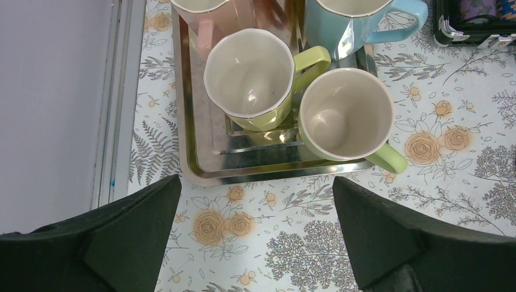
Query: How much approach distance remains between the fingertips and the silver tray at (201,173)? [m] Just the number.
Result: 0.111
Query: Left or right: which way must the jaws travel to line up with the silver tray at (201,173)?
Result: left
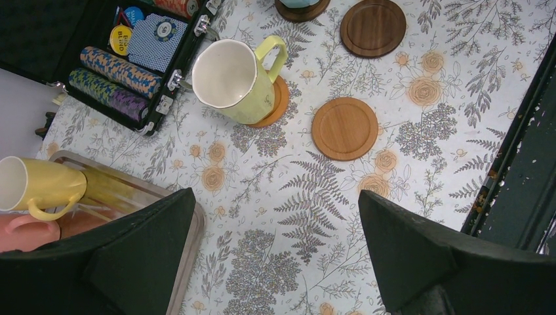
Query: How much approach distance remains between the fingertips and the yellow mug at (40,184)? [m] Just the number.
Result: 0.158
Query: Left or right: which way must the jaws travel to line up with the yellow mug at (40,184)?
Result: left
